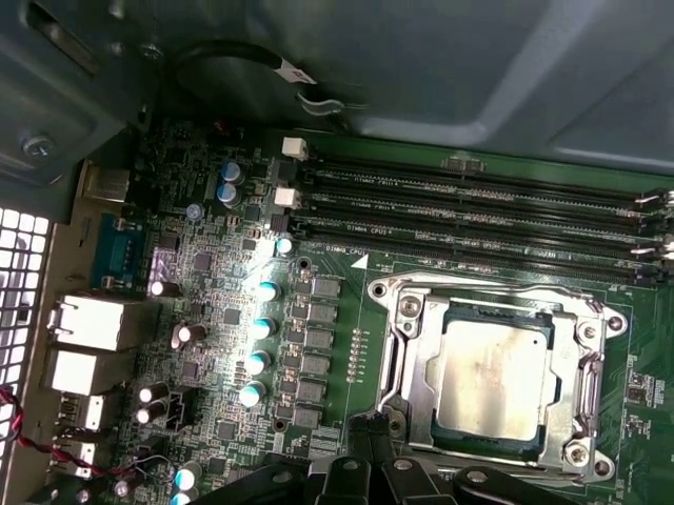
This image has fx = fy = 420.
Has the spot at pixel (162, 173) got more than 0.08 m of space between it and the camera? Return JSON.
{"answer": true}
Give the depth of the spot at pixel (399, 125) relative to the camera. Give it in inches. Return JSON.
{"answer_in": 6.7}
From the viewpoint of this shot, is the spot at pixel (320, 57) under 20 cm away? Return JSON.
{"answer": true}
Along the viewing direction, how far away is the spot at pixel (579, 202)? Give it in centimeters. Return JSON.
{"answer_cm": 16.7}
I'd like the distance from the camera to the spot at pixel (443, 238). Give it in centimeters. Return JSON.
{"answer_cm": 17.0}
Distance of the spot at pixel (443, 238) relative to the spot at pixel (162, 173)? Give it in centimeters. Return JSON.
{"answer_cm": 12.3}
